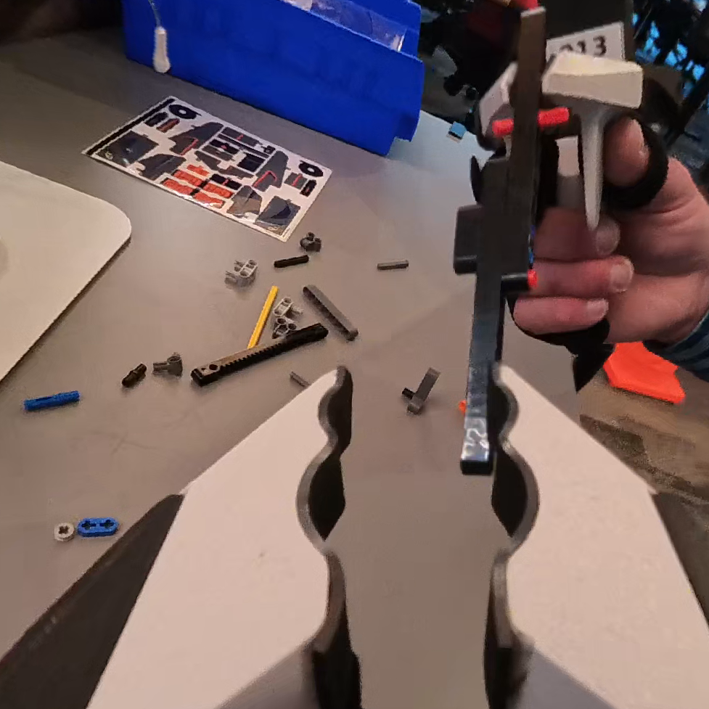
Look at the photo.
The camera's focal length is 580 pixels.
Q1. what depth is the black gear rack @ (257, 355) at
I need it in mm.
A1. approx. 377 millimeters

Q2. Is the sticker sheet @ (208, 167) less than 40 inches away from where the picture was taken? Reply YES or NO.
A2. YES

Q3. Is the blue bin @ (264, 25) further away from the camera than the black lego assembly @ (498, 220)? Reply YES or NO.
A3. YES

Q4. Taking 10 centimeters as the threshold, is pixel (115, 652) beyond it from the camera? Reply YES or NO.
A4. NO

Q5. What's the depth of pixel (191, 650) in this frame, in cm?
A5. approx. 6.8 centimeters

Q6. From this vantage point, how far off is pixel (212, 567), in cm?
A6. approx. 7.9 centimeters

